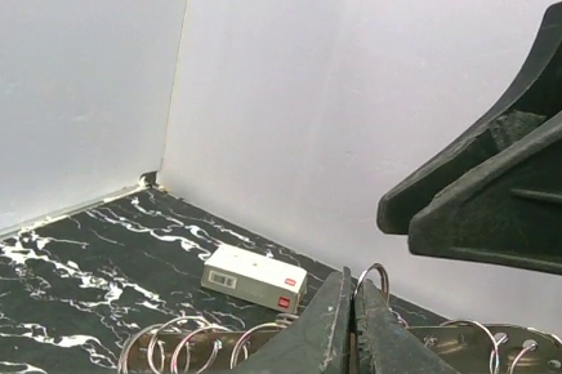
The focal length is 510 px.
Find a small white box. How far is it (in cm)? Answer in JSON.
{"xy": [254, 276], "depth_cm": 57.6}
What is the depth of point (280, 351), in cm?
9.0
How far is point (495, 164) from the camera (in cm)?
15.8
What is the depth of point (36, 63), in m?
0.55
